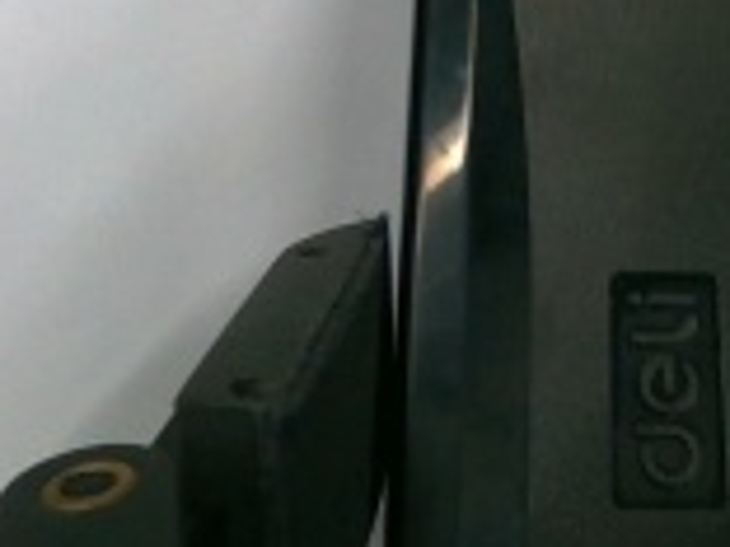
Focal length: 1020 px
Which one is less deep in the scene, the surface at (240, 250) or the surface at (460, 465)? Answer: the surface at (460, 465)
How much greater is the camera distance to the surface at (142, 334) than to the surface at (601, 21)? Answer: 4.6cm
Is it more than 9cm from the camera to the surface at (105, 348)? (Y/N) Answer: Y
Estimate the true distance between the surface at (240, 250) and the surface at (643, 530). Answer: 7.1cm
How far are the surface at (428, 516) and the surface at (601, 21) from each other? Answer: 4.4cm
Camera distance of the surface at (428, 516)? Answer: 7.8cm
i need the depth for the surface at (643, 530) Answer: 7.4cm
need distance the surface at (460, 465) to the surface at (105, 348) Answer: 6.5cm
